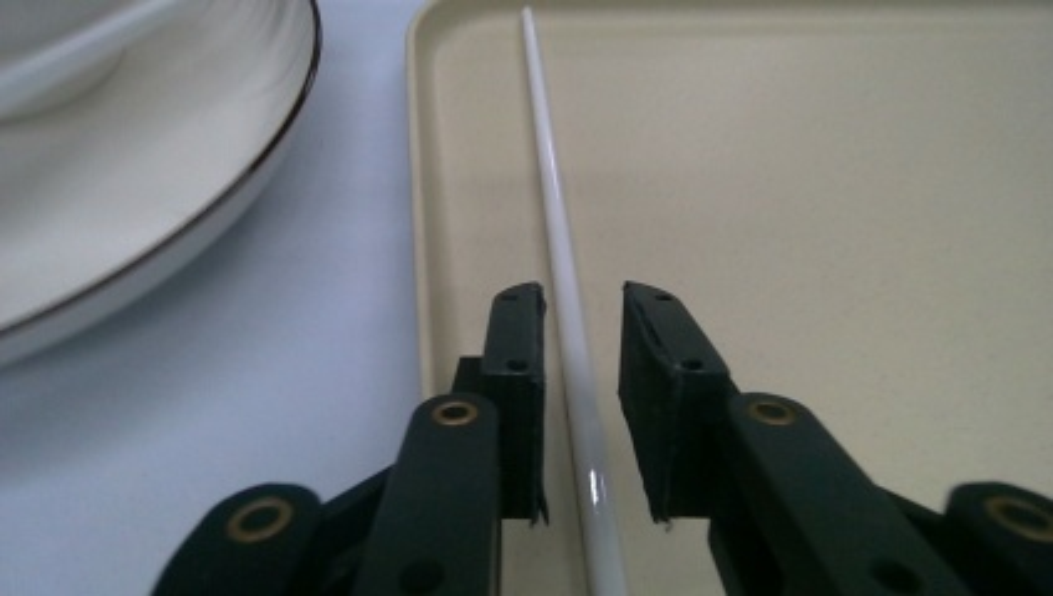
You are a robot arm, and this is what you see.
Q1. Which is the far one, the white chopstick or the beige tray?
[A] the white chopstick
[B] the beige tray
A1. [B] the beige tray

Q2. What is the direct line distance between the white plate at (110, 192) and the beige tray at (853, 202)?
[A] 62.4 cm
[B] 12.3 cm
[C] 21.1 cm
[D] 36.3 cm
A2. [C] 21.1 cm

